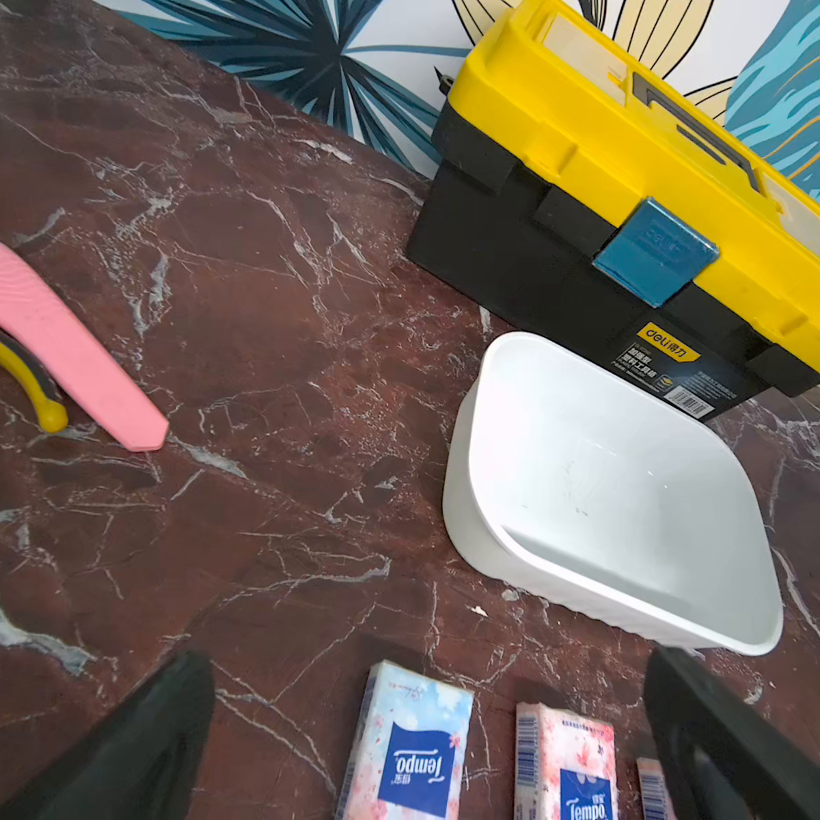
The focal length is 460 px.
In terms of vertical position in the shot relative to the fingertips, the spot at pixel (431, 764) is further down.
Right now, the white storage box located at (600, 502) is 12.2 inches from the gripper tips.
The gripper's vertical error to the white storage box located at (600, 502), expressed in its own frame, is 5.7 inches down.
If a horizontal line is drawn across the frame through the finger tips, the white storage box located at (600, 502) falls above it.
